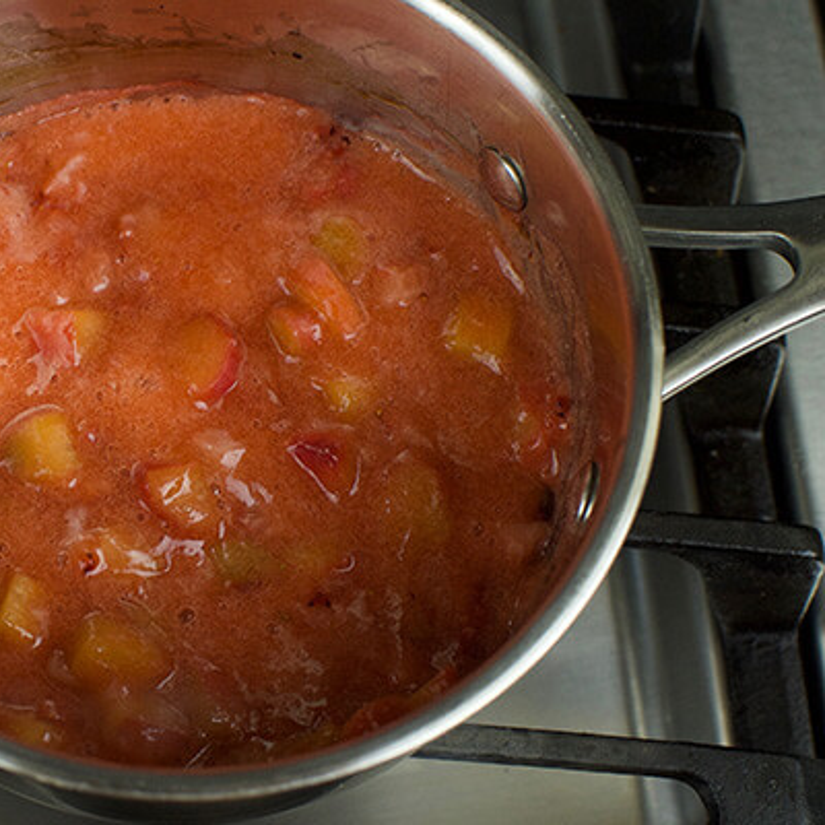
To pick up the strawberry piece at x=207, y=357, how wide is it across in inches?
approximately 0.6 inches
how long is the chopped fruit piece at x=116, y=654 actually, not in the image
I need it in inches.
approximately 0.8 inches
